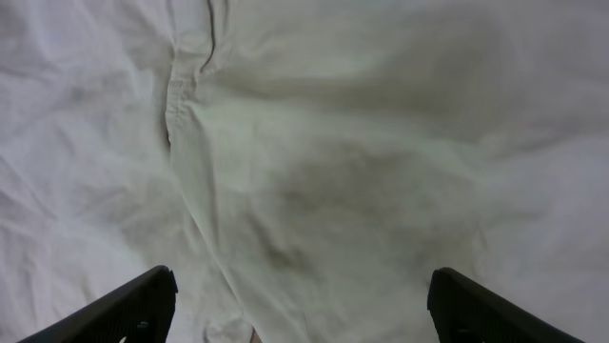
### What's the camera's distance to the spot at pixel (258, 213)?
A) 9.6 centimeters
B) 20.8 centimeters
B)

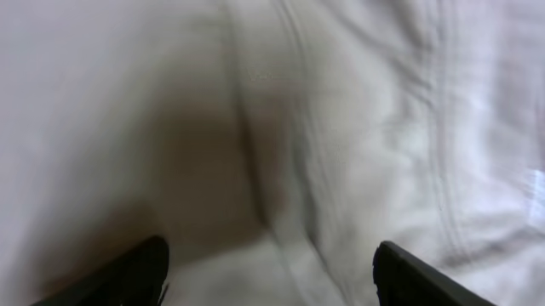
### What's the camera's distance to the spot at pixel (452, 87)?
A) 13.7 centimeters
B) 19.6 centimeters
A)

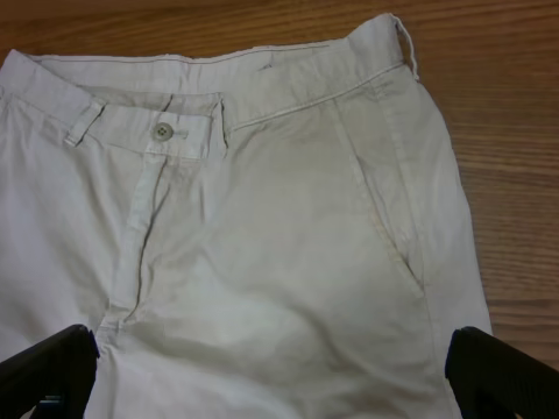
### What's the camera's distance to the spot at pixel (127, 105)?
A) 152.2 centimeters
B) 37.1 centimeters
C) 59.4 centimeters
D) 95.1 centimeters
B)

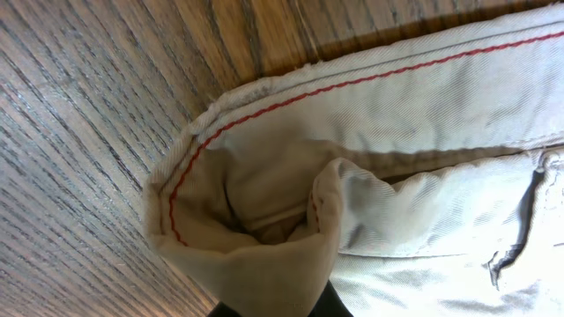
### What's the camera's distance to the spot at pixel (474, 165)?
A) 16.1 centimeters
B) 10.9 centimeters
B)

